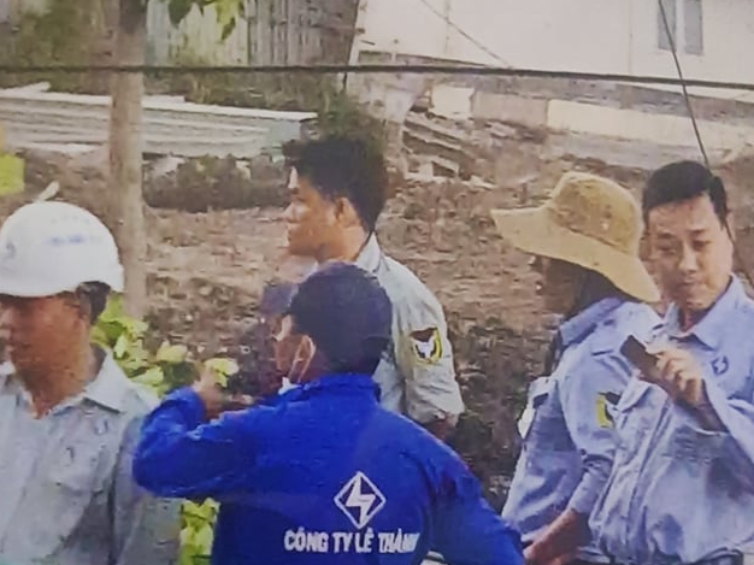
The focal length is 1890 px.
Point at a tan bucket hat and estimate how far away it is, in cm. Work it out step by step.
Pixel: (585, 231)
Opposite edges: (493, 210), (659, 294)
Apparent size = √((659 − 493)² + (294 − 210)²) = 186 px
Actual size ≈ 32.9 cm
Depth = focal length × actual size / apparent size = 1890 × 32.9 / 186 = 334.3 cm
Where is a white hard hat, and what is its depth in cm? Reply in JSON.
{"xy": [51, 253], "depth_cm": 327.6}
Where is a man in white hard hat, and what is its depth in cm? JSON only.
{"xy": [52, 508], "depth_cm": 330.6}
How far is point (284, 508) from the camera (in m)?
3.324
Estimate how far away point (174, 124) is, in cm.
324.6
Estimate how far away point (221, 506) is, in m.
3.326
